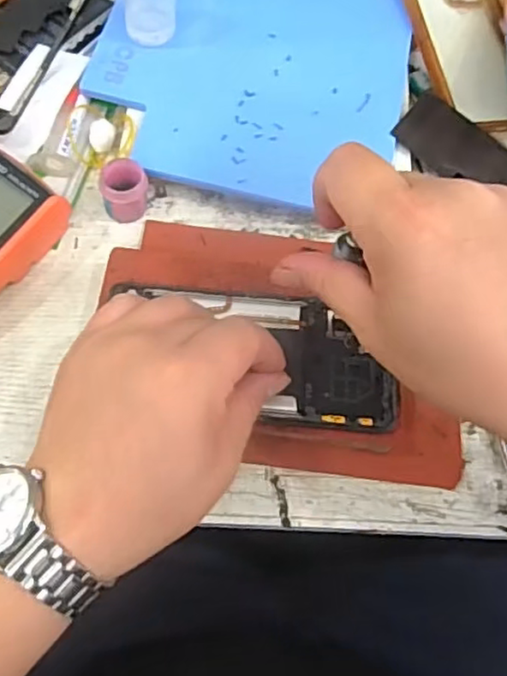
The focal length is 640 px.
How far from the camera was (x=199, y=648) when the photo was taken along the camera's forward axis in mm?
495

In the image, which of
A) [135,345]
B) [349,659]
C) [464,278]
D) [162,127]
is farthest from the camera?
[349,659]

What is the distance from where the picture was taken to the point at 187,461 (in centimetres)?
26.2

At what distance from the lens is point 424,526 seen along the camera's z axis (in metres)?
0.375

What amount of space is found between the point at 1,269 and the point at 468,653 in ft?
1.360

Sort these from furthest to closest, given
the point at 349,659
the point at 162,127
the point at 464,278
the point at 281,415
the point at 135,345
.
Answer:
the point at 349,659
the point at 162,127
the point at 281,415
the point at 135,345
the point at 464,278

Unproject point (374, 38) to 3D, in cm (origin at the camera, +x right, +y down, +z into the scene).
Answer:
(9.0, -22.4, 46.6)

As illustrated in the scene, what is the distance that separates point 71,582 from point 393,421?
0.179 meters

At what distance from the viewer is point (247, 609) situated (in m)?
0.504

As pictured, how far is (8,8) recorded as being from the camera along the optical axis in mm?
445

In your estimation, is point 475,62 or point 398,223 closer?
point 398,223

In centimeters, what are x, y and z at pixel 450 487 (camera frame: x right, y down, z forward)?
(11.1, 8.3, 38.3)

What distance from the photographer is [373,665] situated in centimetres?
46.2

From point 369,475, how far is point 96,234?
0.228 m

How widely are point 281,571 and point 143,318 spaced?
292mm

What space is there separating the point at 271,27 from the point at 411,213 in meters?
0.288

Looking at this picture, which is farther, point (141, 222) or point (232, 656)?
point (232, 656)

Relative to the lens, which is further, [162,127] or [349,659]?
[349,659]

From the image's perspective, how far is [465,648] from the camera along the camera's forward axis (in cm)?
48.7

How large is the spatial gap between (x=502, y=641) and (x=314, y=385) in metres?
0.288

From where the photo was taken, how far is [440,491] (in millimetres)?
382

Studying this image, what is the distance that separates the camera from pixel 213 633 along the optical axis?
50.0 centimetres

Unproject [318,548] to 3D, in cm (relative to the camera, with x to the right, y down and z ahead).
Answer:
(4.7, 15.6, 50.2)
